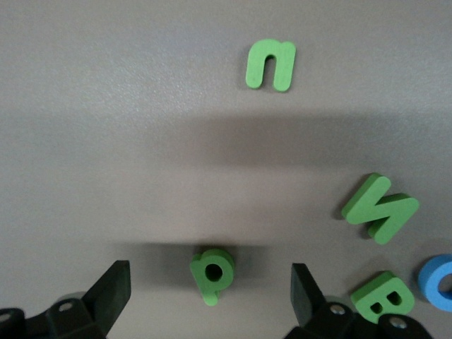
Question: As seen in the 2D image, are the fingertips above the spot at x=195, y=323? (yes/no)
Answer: Yes

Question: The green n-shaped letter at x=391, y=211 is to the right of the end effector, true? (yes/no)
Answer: Yes

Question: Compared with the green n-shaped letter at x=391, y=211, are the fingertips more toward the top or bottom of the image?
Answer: Bottom

